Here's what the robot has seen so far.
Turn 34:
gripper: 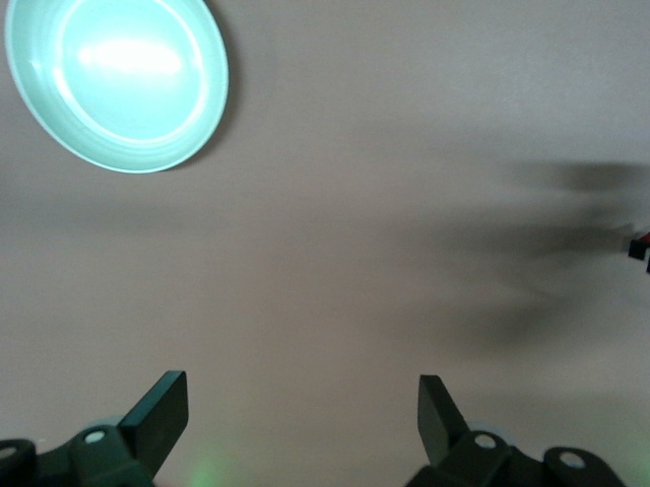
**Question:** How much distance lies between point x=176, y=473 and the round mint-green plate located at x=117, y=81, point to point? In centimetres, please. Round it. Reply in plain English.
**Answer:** The estimated distance from the round mint-green plate located at x=117, y=81 to point x=176, y=473 is 55 cm.

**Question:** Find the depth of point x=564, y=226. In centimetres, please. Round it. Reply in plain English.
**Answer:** The camera is separated from point x=564, y=226 by 48 cm.

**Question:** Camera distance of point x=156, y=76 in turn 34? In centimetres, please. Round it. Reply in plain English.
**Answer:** Seen from the camera, point x=156, y=76 in turn 34 lies at a depth of 39 cm.

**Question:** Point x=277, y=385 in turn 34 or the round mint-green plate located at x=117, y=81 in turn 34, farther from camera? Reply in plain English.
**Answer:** Of point x=277, y=385 in turn 34 and the round mint-green plate located at x=117, y=81 in turn 34, the more remote from the camera is point x=277, y=385 in turn 34.

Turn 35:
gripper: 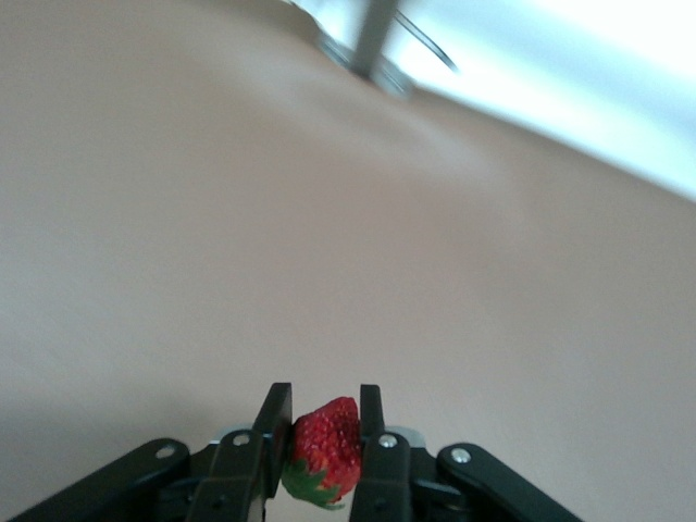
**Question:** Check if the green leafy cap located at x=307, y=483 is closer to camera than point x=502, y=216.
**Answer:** Yes.

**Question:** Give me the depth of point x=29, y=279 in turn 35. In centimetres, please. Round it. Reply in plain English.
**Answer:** The camera sees point x=29, y=279 in turn 35 at a depth of 25 cm.

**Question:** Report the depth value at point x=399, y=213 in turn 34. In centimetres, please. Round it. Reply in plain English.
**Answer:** Point x=399, y=213 in turn 34 is at a depth of 46 cm.

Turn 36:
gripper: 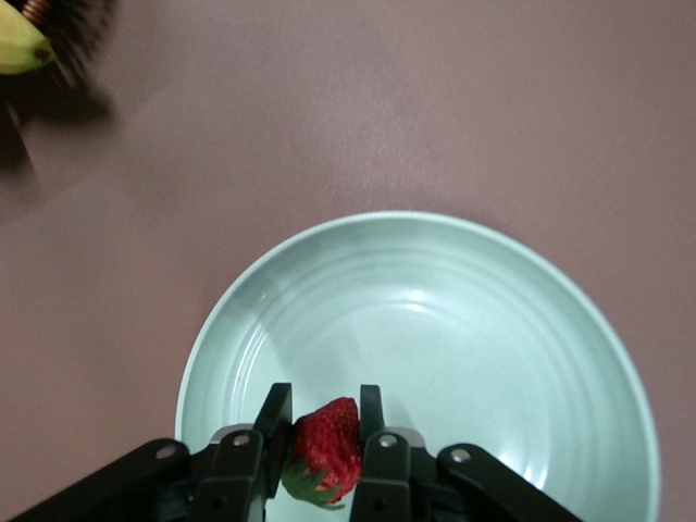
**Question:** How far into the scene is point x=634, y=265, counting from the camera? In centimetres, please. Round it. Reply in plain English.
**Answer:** The distance from the camera to point x=634, y=265 is 18 cm.

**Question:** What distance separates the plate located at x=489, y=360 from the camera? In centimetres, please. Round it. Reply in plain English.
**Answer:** From the viewpoint of this photo, the plate located at x=489, y=360 is 19 cm away.

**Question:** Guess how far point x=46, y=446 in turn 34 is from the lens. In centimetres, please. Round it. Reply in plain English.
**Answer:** The range from the camera to point x=46, y=446 in turn 34 is 57 cm.

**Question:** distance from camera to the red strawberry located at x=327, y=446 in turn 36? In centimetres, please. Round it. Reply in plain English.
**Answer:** The camera is separated from the red strawberry located at x=327, y=446 in turn 36 by 14 cm.

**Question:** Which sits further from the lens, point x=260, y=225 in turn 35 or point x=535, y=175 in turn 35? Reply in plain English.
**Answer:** Of point x=535, y=175 in turn 35 and point x=260, y=225 in turn 35, the more remote from the camera is point x=535, y=175 in turn 35.

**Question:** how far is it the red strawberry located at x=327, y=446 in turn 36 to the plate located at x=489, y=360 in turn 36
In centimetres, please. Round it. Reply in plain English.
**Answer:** The 3D distance between the red strawberry located at x=327, y=446 in turn 36 and the plate located at x=489, y=360 in turn 36 comes to 9 cm.

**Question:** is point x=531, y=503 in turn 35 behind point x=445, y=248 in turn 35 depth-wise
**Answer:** No.

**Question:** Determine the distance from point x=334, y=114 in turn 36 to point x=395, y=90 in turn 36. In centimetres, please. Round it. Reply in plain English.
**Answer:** Point x=334, y=114 in turn 36 and point x=395, y=90 in turn 36 sit about 3 cm from each other.

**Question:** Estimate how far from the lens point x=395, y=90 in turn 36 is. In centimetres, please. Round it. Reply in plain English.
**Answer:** Looking through the camera, point x=395, y=90 in turn 36 is about 21 cm away.

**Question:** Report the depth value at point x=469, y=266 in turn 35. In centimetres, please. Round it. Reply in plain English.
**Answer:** Point x=469, y=266 in turn 35 lies at roughly 33 cm from the camera.

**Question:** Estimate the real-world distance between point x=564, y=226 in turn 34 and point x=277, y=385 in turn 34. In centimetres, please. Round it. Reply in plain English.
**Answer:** Taking depth into account, point x=564, y=226 in turn 34 and point x=277, y=385 in turn 34 are 42 cm apart.

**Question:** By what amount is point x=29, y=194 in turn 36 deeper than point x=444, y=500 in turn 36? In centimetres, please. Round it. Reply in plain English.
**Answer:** Along the optical axis, point x=29, y=194 in turn 36 lies beyond point x=444, y=500 in turn 36 by 14 cm.

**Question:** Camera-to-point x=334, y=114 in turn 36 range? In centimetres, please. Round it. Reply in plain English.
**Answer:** Relative to the camera, point x=334, y=114 in turn 36 sits at a depth of 22 cm.

